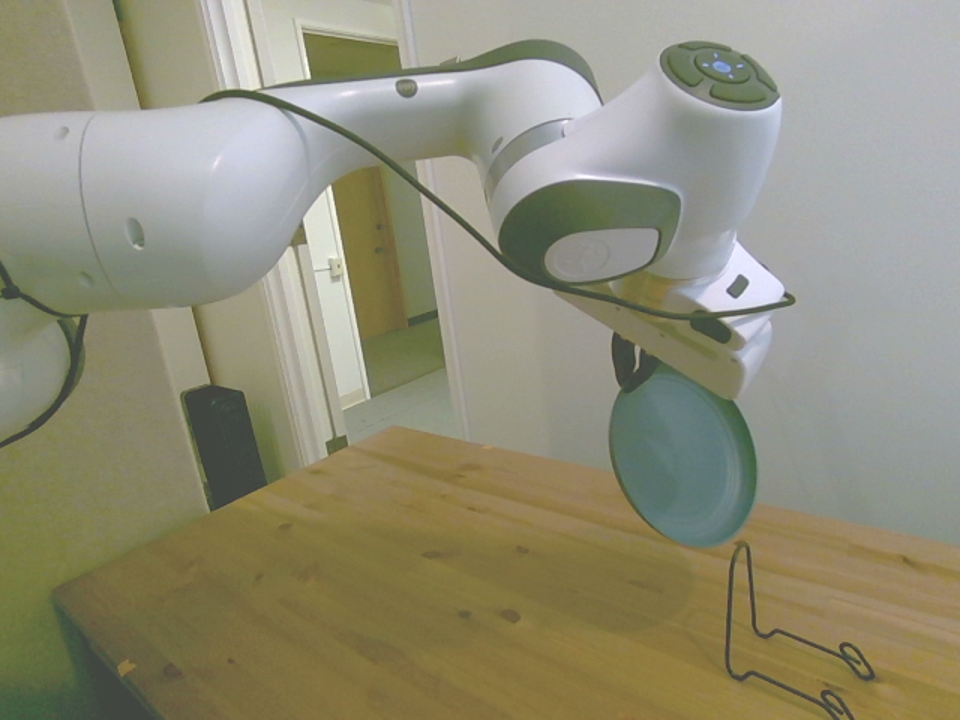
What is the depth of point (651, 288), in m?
0.427
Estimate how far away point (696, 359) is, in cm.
48.5
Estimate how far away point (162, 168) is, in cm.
29.3
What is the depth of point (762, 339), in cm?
44.6
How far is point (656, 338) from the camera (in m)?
0.504
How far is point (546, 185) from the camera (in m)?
0.336
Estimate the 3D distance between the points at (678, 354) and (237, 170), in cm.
36.2
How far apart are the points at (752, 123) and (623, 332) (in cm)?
23.5
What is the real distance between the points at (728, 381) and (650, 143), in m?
0.229
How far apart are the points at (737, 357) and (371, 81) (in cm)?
32.4
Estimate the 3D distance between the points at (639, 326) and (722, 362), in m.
0.075
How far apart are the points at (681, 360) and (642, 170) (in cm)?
21.3
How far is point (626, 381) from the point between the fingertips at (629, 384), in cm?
1.0
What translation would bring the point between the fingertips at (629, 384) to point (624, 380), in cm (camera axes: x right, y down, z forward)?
-0.9, -0.5, -1.8
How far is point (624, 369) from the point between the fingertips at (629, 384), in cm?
4.0
